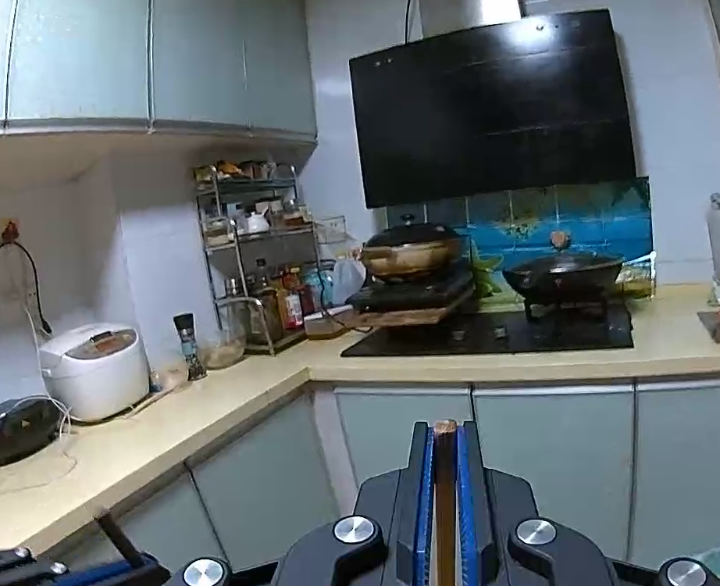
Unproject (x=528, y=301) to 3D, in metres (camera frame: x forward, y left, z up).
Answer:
(1.197, -0.435, -0.019)

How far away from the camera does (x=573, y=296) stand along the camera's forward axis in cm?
109.5

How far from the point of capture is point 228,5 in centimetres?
131.8

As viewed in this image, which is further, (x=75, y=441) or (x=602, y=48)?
(x=602, y=48)

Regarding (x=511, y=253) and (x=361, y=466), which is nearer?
(x=361, y=466)

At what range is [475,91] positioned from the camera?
132.5 centimetres

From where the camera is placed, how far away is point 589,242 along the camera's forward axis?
4.462ft

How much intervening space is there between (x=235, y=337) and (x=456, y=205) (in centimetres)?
82.4

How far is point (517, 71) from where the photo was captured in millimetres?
1254

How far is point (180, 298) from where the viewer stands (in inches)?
54.22

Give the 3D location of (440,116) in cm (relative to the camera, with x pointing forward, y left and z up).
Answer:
(139.4, -23.2, 54.5)

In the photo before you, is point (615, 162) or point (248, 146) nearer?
point (615, 162)

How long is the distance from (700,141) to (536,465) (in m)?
1.07

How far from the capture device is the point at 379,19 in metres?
1.53

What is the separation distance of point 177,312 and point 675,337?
1.33 meters

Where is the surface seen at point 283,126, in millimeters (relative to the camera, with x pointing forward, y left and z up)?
(1566, 276, 562)

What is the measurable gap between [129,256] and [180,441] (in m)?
0.61

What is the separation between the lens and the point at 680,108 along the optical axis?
1.14m

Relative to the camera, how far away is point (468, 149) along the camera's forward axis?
4.516ft

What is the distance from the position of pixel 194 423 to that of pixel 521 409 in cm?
71.0

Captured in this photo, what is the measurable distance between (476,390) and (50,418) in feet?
3.35
